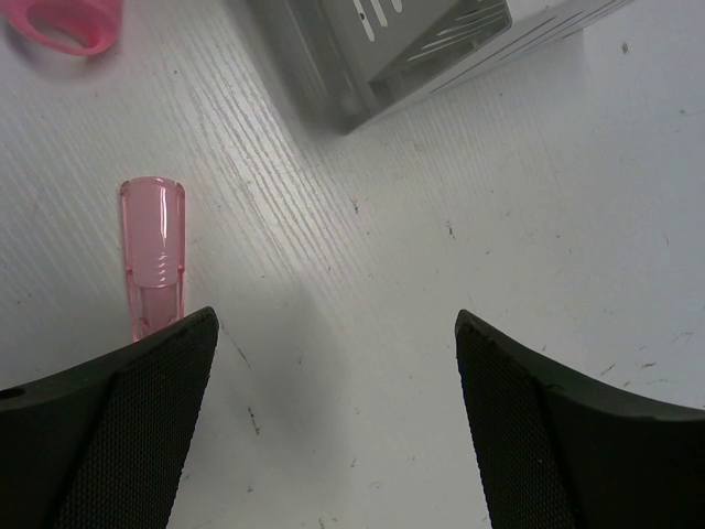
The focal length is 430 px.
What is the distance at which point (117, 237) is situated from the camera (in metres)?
0.20

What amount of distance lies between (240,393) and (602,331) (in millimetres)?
254

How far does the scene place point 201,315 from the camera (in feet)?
0.45

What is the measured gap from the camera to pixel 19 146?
0.594 feet

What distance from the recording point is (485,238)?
0.27 metres

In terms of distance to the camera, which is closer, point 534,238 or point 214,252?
point 214,252

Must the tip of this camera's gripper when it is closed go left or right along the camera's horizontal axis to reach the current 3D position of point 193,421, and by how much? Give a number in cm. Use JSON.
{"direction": "left", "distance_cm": 4.1}

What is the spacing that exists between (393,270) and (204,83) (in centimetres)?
13.7

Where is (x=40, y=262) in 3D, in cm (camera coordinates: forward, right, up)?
(18.7, -13.7, 0.4)

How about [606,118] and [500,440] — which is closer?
[500,440]

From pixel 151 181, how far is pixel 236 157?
4.1 centimetres

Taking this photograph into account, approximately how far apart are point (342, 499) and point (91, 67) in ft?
0.83

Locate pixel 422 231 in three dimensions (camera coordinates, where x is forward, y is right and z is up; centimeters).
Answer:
(25.2, 4.1, 2.3)

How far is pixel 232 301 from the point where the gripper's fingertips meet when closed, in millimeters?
87

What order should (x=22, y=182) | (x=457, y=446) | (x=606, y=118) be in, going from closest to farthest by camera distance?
(x=22, y=182)
(x=457, y=446)
(x=606, y=118)

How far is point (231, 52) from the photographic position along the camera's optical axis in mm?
208

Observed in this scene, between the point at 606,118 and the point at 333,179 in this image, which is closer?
the point at 333,179

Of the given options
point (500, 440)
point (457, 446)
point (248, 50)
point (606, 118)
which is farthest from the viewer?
point (606, 118)

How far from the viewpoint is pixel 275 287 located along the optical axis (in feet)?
0.74

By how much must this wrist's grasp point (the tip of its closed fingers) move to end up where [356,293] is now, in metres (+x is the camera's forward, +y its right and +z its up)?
(0.091, 0.008, 0.004)

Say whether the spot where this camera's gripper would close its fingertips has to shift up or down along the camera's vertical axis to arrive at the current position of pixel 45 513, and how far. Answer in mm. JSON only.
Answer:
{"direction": "down", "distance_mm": 23}

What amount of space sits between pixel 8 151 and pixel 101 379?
0.15 meters

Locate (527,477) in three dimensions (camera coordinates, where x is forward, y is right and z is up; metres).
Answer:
(0.088, 0.036, -0.043)

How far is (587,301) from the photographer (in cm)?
30.2

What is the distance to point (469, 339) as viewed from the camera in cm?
13.1

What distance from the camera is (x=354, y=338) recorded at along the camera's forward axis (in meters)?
0.24

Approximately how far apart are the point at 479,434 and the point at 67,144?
7.92 inches
